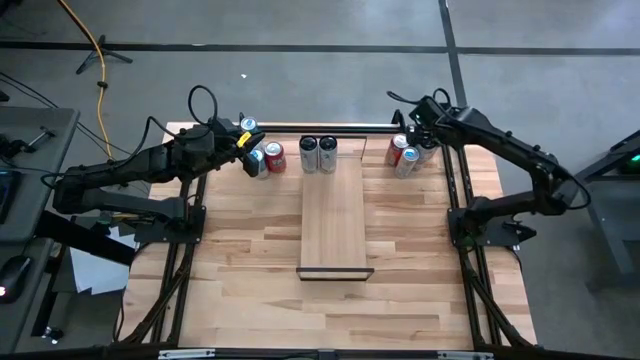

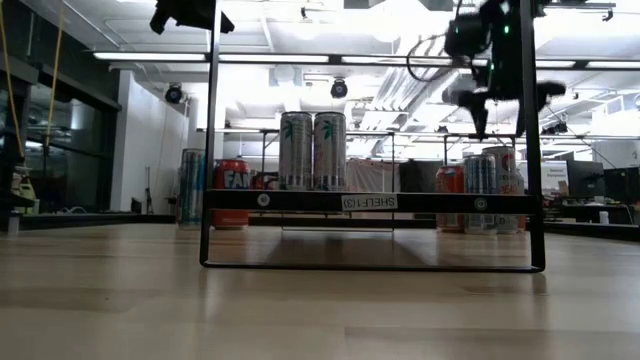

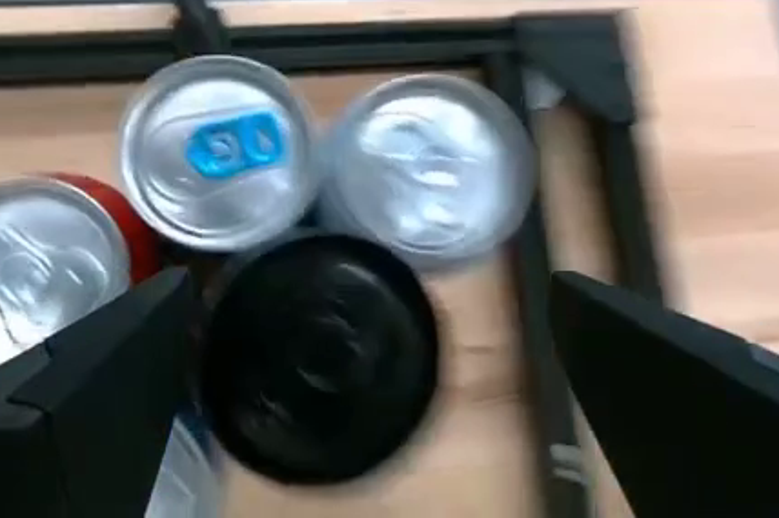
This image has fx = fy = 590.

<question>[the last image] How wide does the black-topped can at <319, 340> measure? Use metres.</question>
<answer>Roughly 0.053m.</answer>
